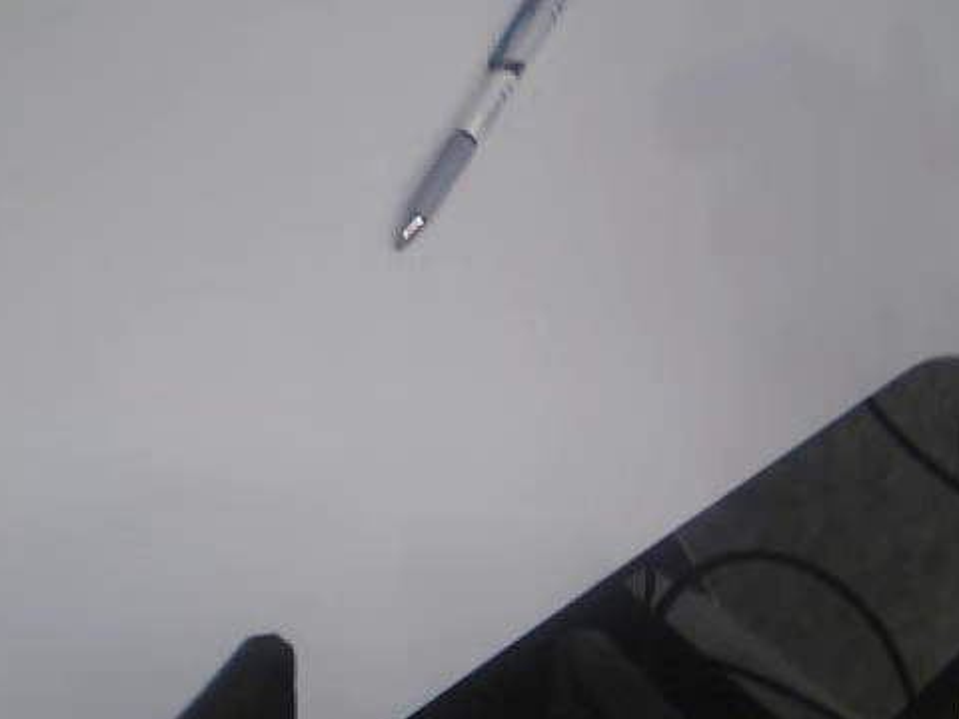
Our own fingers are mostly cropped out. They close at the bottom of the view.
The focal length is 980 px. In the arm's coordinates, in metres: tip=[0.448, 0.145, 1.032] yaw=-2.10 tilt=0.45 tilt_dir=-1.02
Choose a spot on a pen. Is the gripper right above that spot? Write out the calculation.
Pen: pixel (508, 74)
Going straight down, the gripper lands at: (265, 542)
Gap right in the image ≈ 0.099 m
Gap up in the image ≈ 0.195 m
Image right, in the arm's axes = (cos(yaw), sin(yaw)) = (cos(-2.10), sin(-2.10)) = (-0.505, -0.863)
Image up, in the arm's axes = (-sin(yaw), cos(yaw)) = (0.863, -0.505)
Move = gap right × image right + gap up × image up = 0.099 × (-0.505, -0.863) + 0.195 × (0.863, -0.505) = (0.118, -0.184) m
New position = tip + move = (0.448, 0.145) + (0.118, -0.184) = (0.566, -0.039) m
Length of the move = √(0.118² + (-0.184)²) = 0.219 m
Lined up (within 0.02 m)? 0.219 ≥ 0.02, so no
